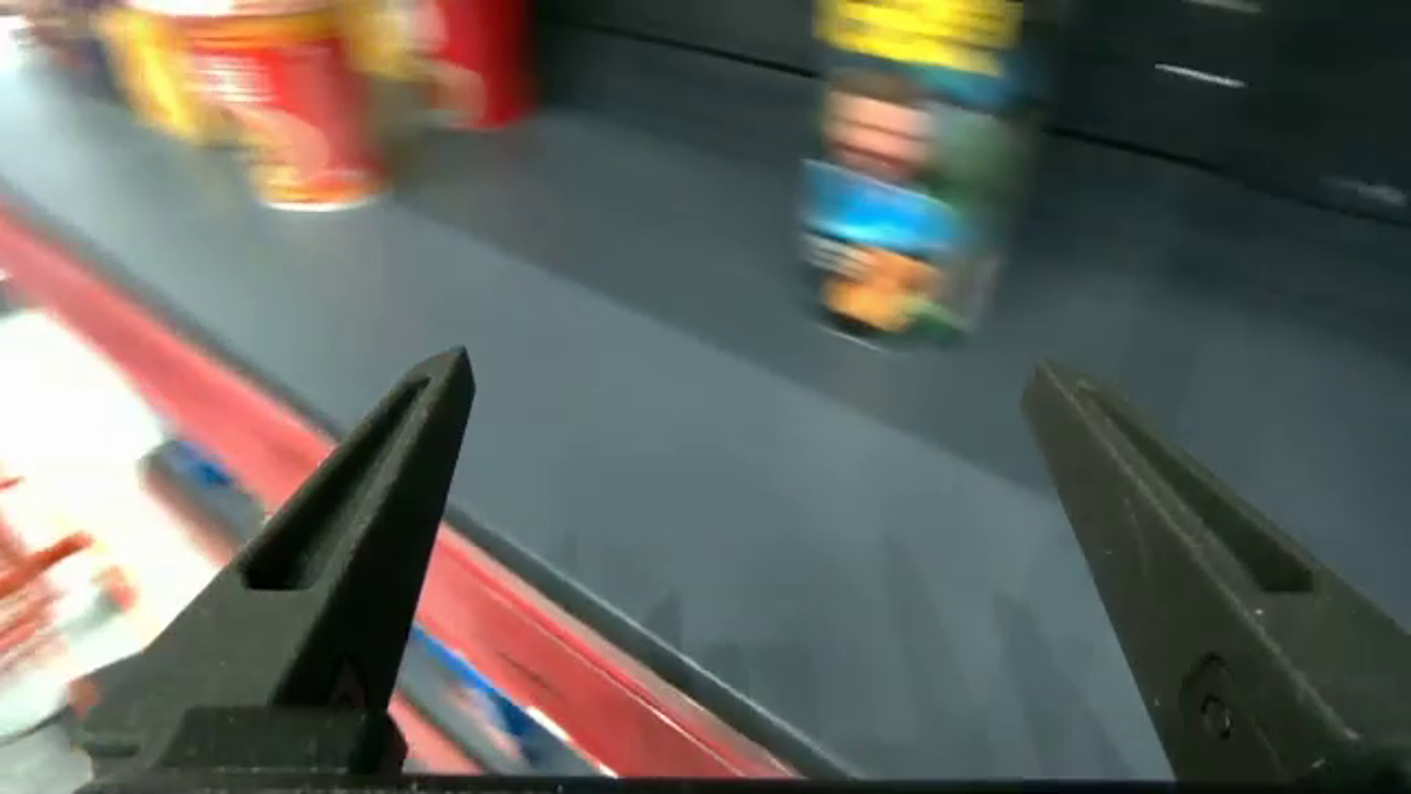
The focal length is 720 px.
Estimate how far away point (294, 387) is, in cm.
28.1
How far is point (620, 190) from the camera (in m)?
0.38
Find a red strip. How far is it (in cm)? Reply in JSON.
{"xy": [644, 731], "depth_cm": 20.9}
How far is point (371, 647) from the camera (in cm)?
8.3
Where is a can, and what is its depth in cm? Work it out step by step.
Location: (472, 34)
Edges: (426, 65), (528, 65)
Apparent size = 528 - 426 = 102 px
Physical size ≈ 5.7 cm
Depth = focal length * physical size / apparent size = 720 * 5.7 / 102 = 40.2 cm
